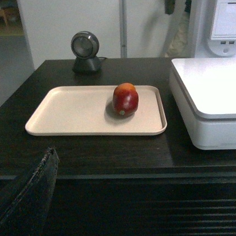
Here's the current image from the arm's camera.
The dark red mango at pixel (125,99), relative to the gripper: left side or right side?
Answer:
Looks like left.
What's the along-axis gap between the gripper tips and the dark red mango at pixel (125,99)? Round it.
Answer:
That'd be 0.36 metres.
